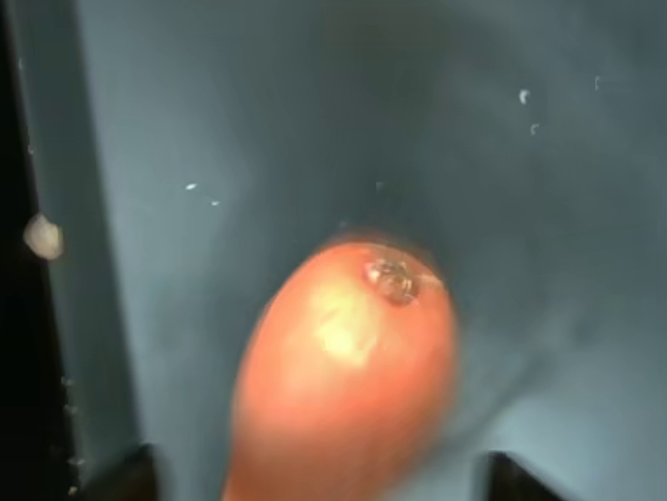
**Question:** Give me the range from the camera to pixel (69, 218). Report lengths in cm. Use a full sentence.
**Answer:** Pixel (69, 218) lies at roughly 14.3 cm from the camera.

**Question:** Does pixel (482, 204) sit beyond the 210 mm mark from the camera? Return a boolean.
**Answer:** false

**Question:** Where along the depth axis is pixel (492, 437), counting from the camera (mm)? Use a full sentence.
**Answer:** The depth of pixel (492, 437) is 143 mm.

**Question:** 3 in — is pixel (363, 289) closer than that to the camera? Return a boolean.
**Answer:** false

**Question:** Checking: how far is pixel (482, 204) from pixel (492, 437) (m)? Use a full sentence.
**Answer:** The estimated distance from pixel (492, 437) to pixel (482, 204) is 0.059 m.

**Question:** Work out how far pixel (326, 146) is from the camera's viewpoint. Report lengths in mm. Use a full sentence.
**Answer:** Looking through the camera, pixel (326, 146) is about 140 mm away.

